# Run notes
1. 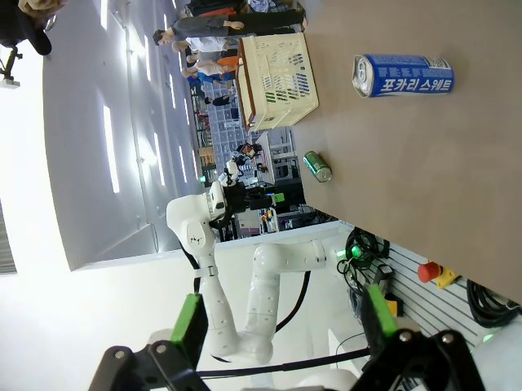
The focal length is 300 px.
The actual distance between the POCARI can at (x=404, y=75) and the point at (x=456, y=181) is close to 0.20 metres.
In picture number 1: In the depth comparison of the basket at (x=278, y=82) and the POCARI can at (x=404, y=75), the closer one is the POCARI can.
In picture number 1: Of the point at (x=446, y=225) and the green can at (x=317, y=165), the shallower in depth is the point at (x=446, y=225).
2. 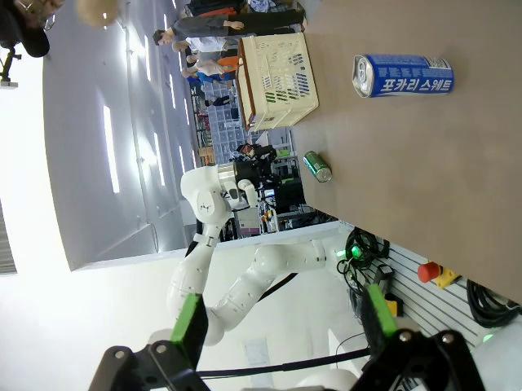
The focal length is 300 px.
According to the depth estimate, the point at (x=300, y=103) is 0.82 metres from the camera.
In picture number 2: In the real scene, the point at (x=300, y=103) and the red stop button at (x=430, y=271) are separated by 0.57 metres, point to point.
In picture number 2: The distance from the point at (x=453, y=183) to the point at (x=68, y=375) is 2.03 metres.
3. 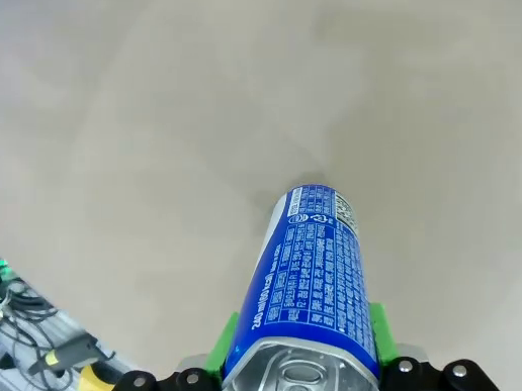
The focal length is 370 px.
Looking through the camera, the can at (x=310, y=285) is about 0.11 metres away.
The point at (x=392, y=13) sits 0.16 metres from the camera.
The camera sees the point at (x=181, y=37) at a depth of 0.19 metres.
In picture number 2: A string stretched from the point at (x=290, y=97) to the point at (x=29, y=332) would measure 1.97 metres.
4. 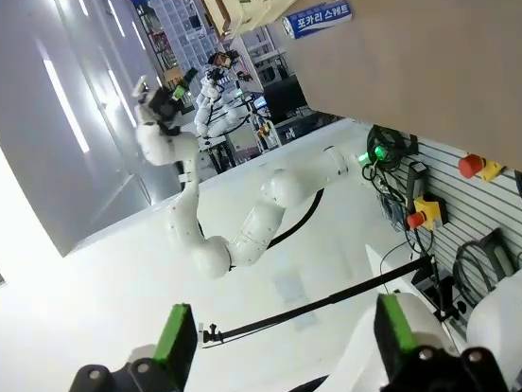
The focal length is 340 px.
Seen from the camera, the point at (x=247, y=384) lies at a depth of 1.48 metres.
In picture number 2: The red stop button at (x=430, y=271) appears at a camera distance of 0.49 metres.
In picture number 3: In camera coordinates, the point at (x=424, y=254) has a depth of 0.21 metres.
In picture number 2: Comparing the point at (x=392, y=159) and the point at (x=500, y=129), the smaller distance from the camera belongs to the point at (x=500, y=129).
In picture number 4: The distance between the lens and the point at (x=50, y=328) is 1.48 metres.
